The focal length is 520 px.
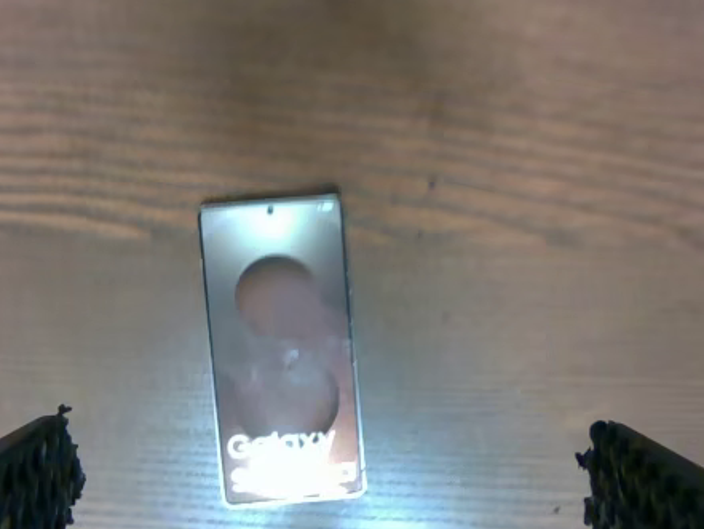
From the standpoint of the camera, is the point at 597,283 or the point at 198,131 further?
the point at 597,283

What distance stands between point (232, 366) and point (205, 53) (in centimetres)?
16.8

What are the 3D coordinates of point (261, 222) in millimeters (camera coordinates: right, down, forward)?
(-48, -22, 270)

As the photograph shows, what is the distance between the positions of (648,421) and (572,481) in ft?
0.19

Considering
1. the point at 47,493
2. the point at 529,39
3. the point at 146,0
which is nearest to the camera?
the point at 47,493

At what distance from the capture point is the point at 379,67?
285mm

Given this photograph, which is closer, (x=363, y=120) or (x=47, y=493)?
(x=47, y=493)

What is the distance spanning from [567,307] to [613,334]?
1.29 inches

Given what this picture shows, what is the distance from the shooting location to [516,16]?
0.955 ft

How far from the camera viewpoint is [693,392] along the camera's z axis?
0.31 metres

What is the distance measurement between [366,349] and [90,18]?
230mm

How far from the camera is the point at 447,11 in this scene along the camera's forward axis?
11.31 inches

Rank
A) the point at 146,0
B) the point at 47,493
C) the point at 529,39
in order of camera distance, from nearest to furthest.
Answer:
1. the point at 47,493
2. the point at 146,0
3. the point at 529,39

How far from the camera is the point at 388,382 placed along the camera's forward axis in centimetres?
29.0

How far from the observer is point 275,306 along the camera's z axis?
277 millimetres

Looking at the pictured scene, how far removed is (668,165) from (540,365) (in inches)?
5.44

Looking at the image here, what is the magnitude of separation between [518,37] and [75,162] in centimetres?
25.1

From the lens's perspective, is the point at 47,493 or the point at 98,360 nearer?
the point at 47,493

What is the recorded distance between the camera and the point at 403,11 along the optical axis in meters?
0.28

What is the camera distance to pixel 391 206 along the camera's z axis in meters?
0.29

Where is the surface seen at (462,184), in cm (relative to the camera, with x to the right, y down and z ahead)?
(6.1, -4.5, 29.1)

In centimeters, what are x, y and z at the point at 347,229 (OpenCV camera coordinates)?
(-0.3, -1.9, 28.5)

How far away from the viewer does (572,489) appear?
30.3 centimetres
